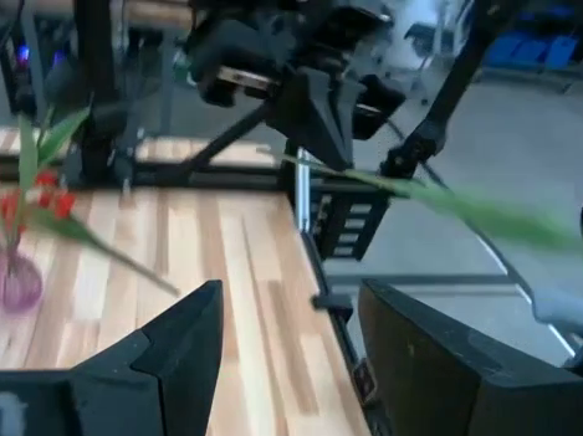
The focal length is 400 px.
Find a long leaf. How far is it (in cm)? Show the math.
Pixel: (61, 132)
Opposite edges: (38, 161), (77, 112)
Apparent size = √((77 - 38)² + (161 - 112)²) = 63 px
Actual size ≈ 6.4 cm
Distance from the camera = focal length × actual size / apparent size = 400 × 6.4 / 63 = 40.6 cm
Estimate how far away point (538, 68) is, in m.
4.694
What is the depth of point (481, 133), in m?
3.481
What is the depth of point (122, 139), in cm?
77.6
